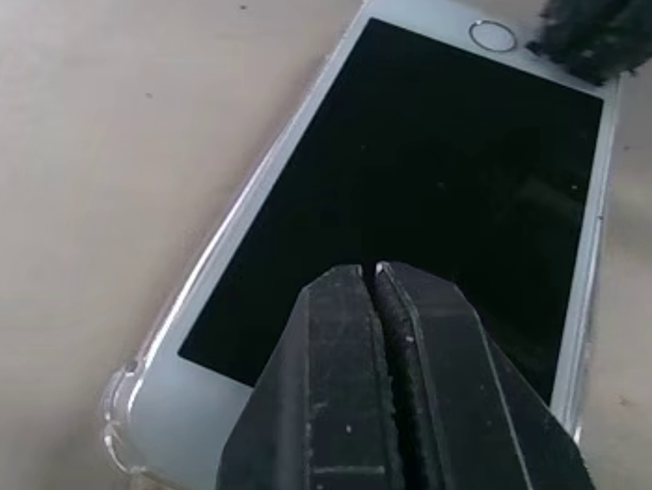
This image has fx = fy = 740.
Q: Report the depth value at the spot at pixel 621,489. (Unit: inches)
A: 4.0 inches.
Q: Which of the spot at pixel 205,364 and the spot at pixel 248,423 is at the greater distance from the camera?
A: The spot at pixel 205,364.
Q: The spot at pixel 271,19 or the spot at pixel 561,345: which one is farther away from the camera?
A: The spot at pixel 271,19.
Q: Would you say the spot at pixel 619,53 lies more than 2 inches from where the camera is?
A: Yes.
Q: What's the z-distance of the spot at pixel 477,17 from the camera? (Unit: inches)
A: 6.1 inches.
